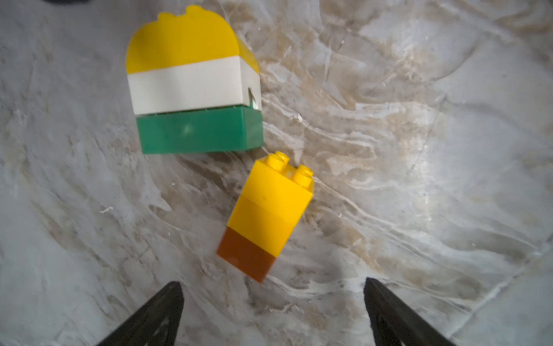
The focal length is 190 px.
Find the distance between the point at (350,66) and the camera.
10.6 centimetres
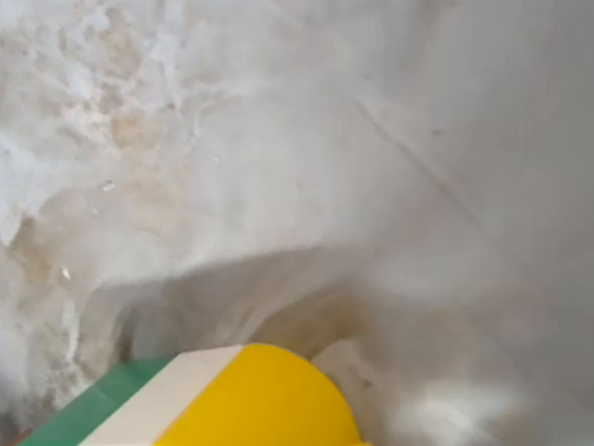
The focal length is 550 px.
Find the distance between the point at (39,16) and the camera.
11.3 centimetres
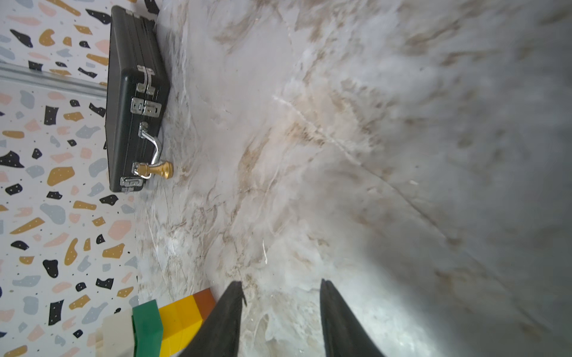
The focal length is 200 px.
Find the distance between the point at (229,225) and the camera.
20.8 centimetres
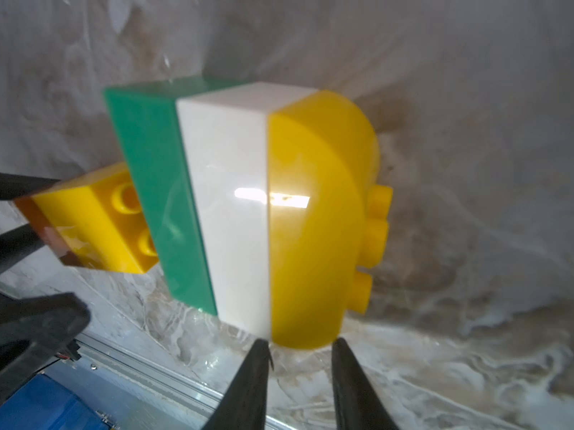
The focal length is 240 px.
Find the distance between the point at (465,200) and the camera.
6.3 centimetres
